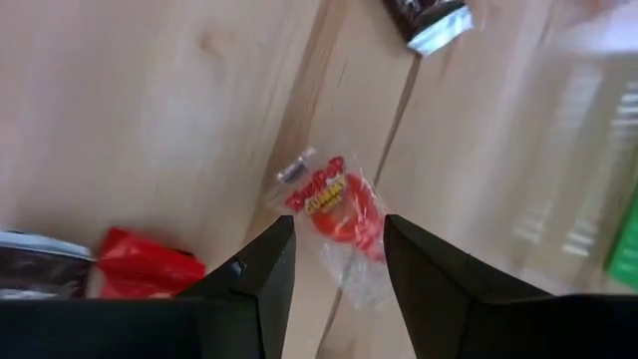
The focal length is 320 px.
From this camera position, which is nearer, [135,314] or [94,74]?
[135,314]

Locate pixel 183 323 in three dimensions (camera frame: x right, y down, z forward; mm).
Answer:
(-15, 16, 35)

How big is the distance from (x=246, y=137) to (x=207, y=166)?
18 millimetres

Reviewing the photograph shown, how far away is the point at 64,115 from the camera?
109mm

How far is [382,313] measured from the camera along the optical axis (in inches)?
5.56

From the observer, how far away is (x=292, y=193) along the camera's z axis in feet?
0.41

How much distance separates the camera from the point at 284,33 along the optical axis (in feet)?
0.40

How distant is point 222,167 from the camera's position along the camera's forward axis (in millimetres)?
121

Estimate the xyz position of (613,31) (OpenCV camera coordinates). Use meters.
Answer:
(0.140, -0.069, 0.153)

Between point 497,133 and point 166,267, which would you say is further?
point 497,133

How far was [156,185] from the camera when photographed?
11.7 centimetres

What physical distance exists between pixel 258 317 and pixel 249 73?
90mm

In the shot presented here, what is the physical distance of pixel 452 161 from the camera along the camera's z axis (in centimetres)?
14.1

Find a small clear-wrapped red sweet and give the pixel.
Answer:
(334, 215)

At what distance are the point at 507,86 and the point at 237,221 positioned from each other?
130 mm

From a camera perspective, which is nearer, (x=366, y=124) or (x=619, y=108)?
(x=366, y=124)

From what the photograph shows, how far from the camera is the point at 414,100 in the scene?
135 millimetres

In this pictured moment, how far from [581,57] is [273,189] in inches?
6.11
